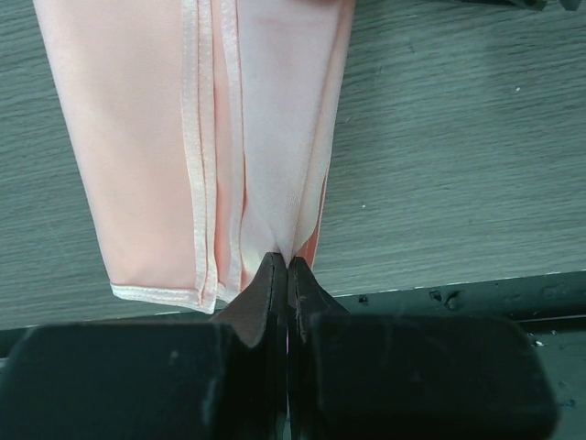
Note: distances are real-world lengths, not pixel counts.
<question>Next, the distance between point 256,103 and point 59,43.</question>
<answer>Around 9.8 centimetres</answer>
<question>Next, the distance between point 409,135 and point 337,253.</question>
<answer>Around 7.7 centimetres</answer>
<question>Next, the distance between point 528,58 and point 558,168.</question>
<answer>Around 5.9 centimetres</answer>
